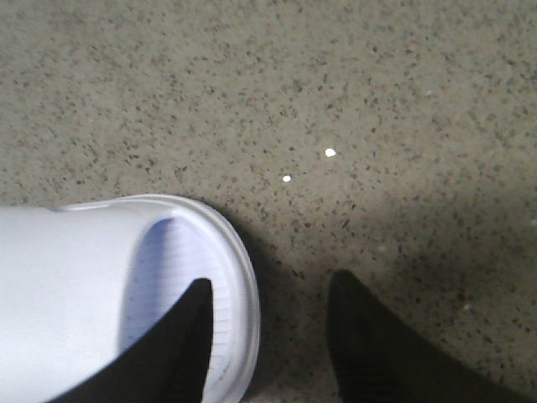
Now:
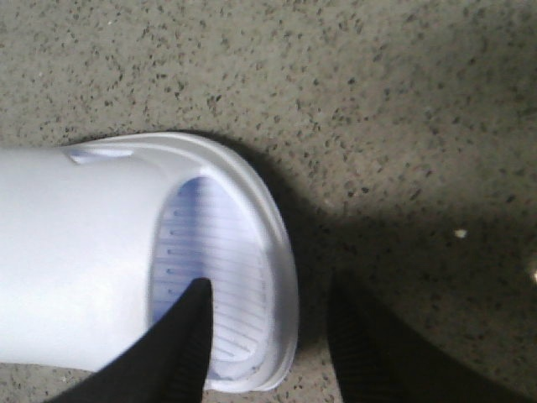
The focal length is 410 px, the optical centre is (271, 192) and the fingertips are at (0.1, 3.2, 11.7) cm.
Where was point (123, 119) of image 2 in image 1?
[93, 193]
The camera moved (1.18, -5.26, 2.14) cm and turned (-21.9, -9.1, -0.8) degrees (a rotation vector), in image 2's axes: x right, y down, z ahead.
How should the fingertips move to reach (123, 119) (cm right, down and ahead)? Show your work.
Match in image 1: (93, 193)
Lens distortion: small
Without the rotation = (93, 193) rotated by (21.9, 9.1, 0.8) degrees = (158, 31)
Parallax in y = 31 - 119 = -88 px
Pixels from centre = 31 - 192 = -161 px
Depth = (focal length · move down - pixels from centre · move ahead) / parallax = (410 · (-5.26) - (-161) · 2.14) / (-88) = (-2156.6 - (-344.54)) / (-88) = -1812.06 / (-88) = 20.6 cm
Right of the camera = (x - centre x) · depth / focal length = (123 - 271) · 20.6 / 410 = -7.4 cm
Down from the camera = (y - centre y) · depth / focal length = (119 - 192) · 20.6 / 410 = -3.7 cm
Offset = (right, down, depth) - fingertips = (-7.4, -3.7, 20.6) - (0.1, 3.2, 11.7) = (-7.5, -6.9, 8.9) cm
Between the fingers? no
